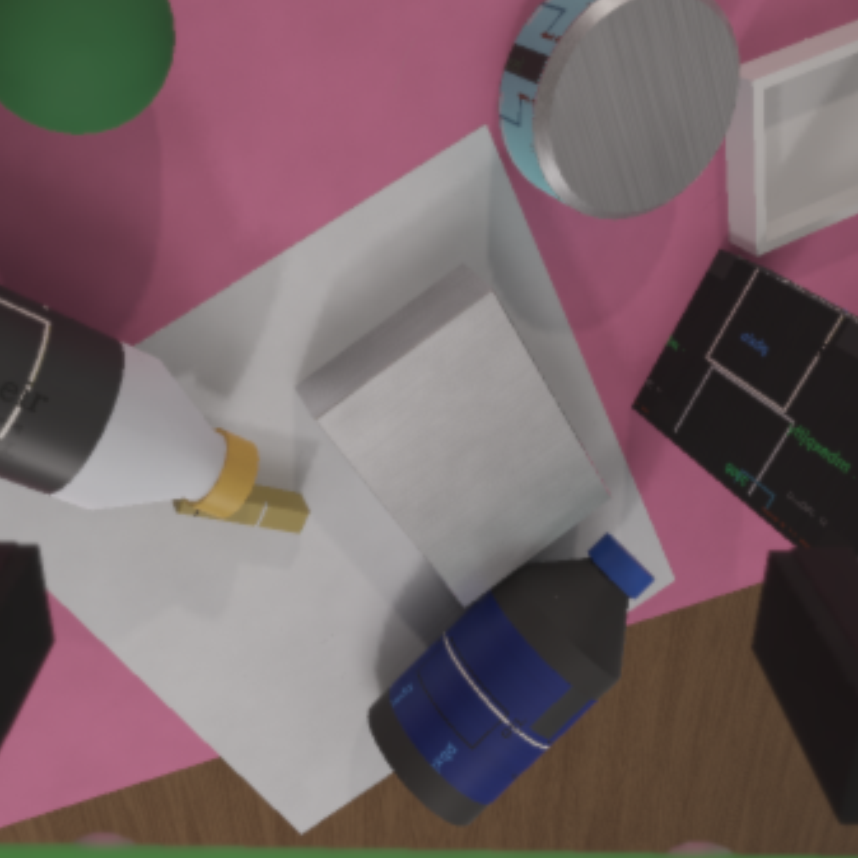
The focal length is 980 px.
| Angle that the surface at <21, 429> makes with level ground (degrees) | 2° |
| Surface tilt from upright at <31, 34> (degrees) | 64° |
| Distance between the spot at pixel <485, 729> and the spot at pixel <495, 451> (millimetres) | 125 mm |
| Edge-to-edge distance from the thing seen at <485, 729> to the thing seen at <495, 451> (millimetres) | 6 mm |
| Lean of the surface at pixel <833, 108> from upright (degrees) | 90° |
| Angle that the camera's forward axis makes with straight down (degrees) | 39° |
